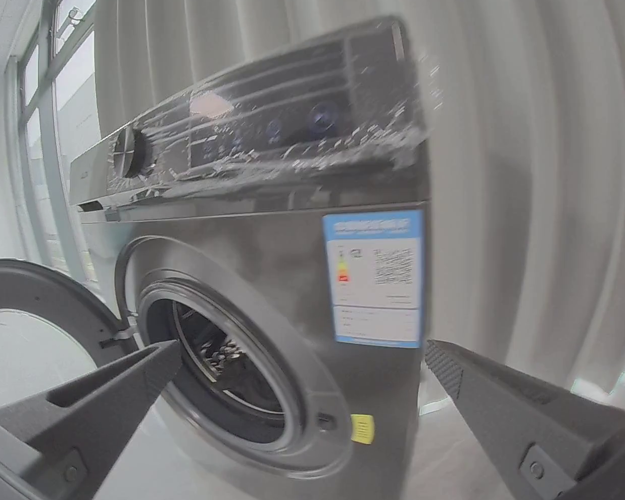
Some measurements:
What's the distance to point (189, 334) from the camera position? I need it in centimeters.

49.6 cm

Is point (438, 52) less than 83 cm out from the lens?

yes

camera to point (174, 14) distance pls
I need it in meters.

0.583 m

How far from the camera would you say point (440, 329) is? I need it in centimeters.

65.2 cm

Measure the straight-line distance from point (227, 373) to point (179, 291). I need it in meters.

0.306 m

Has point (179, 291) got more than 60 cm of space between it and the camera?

no

